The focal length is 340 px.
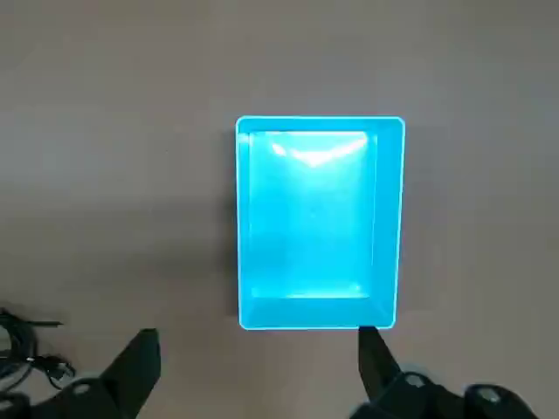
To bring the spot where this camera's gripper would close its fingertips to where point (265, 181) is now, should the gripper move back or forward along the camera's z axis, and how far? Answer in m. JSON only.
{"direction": "forward", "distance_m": 0.431}

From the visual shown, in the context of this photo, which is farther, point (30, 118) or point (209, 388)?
point (209, 388)

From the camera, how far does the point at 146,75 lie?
0.563m

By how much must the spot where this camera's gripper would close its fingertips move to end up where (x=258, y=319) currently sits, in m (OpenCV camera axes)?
(-0.028, 0.120, 0.389)

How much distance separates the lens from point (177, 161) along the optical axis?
583 millimetres

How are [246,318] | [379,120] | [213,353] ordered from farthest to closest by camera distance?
[213,353]
[246,318]
[379,120]

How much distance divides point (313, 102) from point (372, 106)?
101 millimetres

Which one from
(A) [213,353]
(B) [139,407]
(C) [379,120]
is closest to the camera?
(B) [139,407]

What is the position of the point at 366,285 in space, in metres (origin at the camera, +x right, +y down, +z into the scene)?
(0.156, 0.134, 0.613)

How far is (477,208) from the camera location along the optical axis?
0.596 metres

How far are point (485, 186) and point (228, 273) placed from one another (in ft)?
1.578

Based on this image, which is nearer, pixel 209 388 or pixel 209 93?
pixel 209 93

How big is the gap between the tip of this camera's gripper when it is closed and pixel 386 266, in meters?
0.436

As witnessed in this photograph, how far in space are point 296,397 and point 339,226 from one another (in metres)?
0.341

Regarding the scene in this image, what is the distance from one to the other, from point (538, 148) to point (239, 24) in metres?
0.553

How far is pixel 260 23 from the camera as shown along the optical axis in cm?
55.3

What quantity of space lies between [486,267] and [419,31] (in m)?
0.429

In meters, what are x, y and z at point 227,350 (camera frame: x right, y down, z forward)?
(-0.099, 0.261, 0.630)

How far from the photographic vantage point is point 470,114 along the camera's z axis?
575 mm

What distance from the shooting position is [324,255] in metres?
0.606

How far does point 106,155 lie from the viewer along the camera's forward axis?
0.580m

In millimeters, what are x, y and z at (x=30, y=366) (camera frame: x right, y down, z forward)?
(-460, 286, 617)

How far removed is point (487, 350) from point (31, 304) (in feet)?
2.800

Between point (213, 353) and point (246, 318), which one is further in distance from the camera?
point (213, 353)

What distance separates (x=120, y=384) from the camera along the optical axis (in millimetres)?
108

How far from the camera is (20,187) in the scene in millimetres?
586

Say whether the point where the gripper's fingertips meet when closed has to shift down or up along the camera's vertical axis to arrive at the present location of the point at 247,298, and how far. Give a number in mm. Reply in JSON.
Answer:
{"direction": "down", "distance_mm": 96}
